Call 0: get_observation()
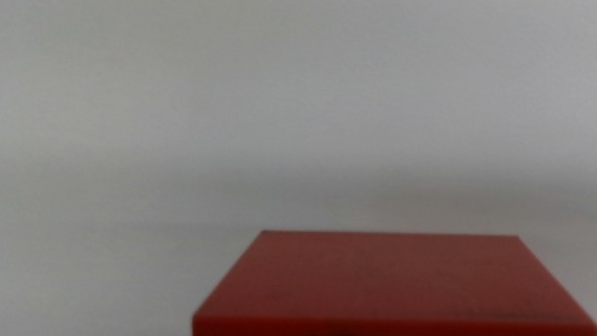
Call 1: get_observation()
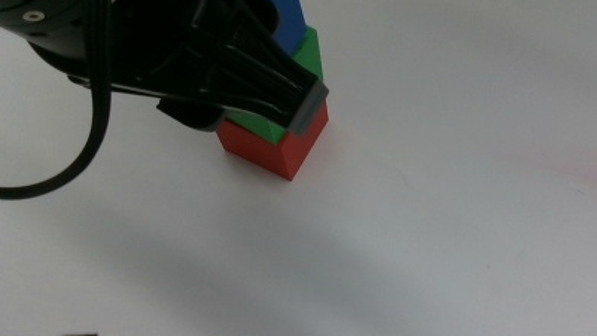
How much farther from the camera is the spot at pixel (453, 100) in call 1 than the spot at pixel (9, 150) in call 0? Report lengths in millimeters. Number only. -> 253
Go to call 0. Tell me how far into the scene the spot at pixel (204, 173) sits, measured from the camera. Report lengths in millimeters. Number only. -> 176
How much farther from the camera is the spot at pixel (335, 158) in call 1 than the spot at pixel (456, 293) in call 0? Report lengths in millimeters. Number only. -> 332
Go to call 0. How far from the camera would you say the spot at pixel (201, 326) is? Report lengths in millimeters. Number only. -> 88
